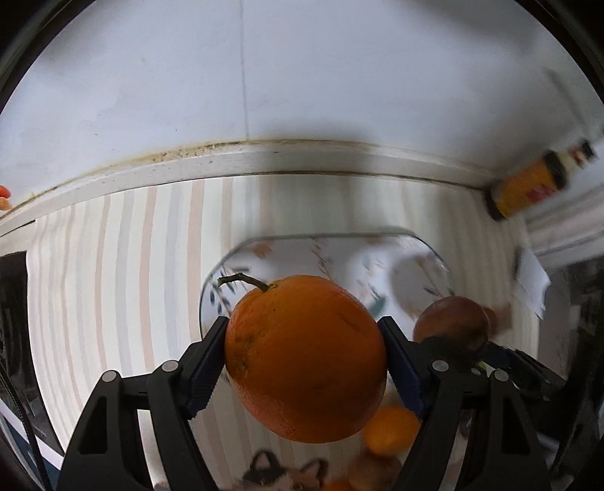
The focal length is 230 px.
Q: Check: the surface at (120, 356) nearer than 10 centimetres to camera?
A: no
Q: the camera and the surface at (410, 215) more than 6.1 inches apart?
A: yes
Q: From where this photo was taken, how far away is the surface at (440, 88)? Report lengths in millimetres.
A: 143 millimetres
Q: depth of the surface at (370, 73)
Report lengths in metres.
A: 0.139 metres
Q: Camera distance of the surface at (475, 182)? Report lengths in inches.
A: 11.6 inches
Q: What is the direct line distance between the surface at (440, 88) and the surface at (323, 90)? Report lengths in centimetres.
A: 11.2 centimetres
